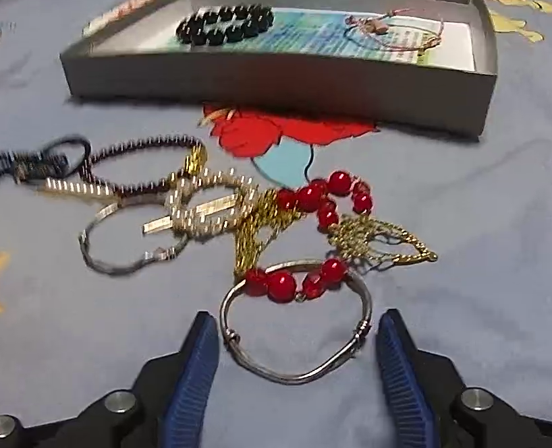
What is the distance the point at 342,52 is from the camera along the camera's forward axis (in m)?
0.282

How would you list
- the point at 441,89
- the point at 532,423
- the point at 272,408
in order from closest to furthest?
the point at 532,423 < the point at 272,408 < the point at 441,89

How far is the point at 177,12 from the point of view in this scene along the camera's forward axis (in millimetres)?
381

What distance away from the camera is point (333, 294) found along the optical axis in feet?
0.443

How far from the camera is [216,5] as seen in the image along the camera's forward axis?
386 mm

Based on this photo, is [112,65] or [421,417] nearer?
[421,417]

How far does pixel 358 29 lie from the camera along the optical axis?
315mm

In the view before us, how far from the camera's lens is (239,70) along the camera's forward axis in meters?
0.220

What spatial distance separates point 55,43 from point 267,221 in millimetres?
384

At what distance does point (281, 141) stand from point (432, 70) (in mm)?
83

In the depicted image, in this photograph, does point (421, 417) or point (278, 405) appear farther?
point (278, 405)

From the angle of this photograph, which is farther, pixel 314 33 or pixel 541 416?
pixel 314 33

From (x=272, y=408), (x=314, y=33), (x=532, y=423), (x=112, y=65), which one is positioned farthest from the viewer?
(x=314, y=33)

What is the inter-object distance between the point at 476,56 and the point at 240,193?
202mm

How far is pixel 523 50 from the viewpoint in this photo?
277 millimetres

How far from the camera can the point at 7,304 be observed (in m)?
0.148

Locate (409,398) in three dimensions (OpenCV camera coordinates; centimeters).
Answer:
(2.9, 3.9, 8.3)

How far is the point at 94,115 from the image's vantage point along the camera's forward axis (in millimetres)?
260

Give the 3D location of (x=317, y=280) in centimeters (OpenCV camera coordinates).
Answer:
(1.4, 1.9, 13.8)

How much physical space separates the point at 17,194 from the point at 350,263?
0.187 m

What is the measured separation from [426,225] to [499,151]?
75 millimetres

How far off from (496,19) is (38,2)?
0.657 m

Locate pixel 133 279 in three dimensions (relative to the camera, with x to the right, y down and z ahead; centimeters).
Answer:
(-5.4, 2.1, 15.0)
